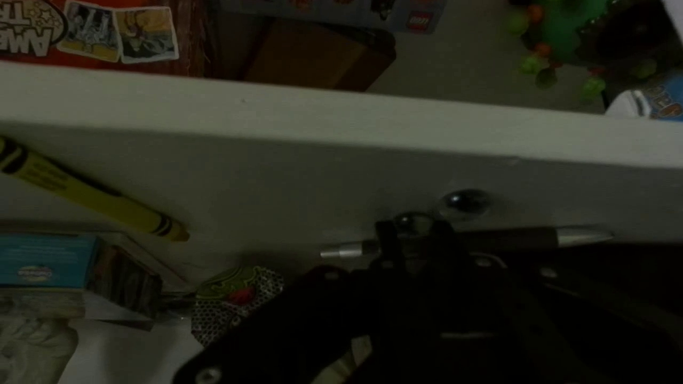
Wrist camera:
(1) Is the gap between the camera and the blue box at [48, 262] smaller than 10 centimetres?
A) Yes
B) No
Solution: B
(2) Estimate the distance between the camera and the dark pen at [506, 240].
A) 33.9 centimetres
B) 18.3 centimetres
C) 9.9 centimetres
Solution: B
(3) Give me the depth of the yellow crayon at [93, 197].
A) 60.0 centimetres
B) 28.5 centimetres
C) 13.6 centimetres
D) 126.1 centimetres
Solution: C
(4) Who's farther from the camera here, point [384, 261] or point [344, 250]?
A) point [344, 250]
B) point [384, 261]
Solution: A
